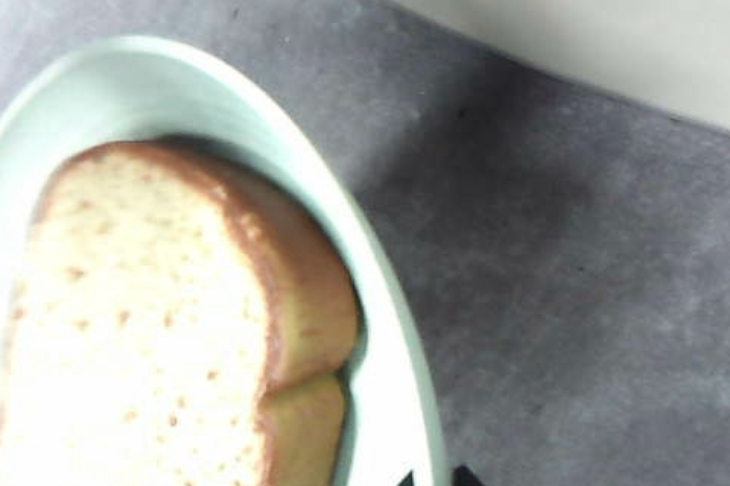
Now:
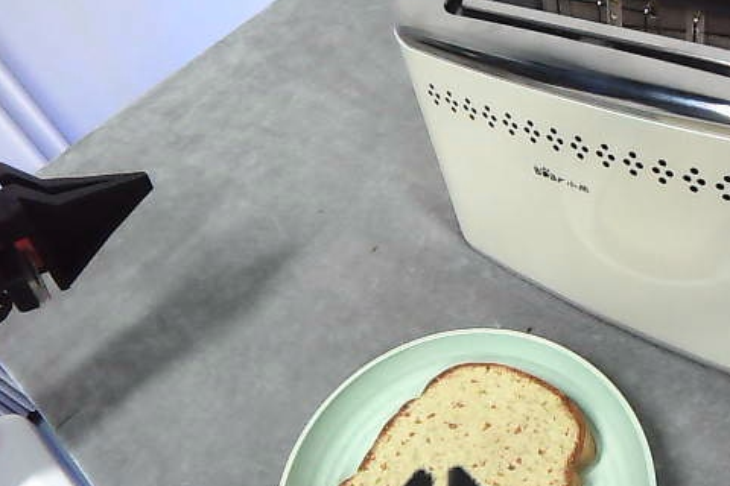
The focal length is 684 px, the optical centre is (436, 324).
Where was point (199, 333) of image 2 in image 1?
hidden
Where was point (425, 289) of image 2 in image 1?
[307, 69]
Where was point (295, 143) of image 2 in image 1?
out of view
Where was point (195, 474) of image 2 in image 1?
hidden
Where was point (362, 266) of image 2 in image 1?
[221, 46]
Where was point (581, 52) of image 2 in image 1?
out of view
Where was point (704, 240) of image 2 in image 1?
out of view
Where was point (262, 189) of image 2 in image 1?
out of view
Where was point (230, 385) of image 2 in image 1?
hidden
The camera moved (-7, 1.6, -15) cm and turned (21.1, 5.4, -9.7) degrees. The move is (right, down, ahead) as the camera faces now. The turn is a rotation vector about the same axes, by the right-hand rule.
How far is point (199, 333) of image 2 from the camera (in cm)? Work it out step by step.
In image 1: hidden, so can't triangulate
Depth ~ 50.9 cm
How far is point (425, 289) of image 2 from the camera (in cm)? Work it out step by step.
In image 1: (307, 69)
Lens distortion: small
With the camera's turn undone = (307, 69) rotated by (-21.1, -5.4, 9.7) degrees = (272, 306)
Parallax in x = 272 - 425 = -153 px
Pixels from centre = 272 - 436 = -164 px
Depth = (focal length * move right - pixels from centre * move ahead) / parallax = (684 * (-7) - (-164) * (-15)) / (-153) = (-4788 - 2460) / (-153) = -7248 / (-153) = 47.4 cm
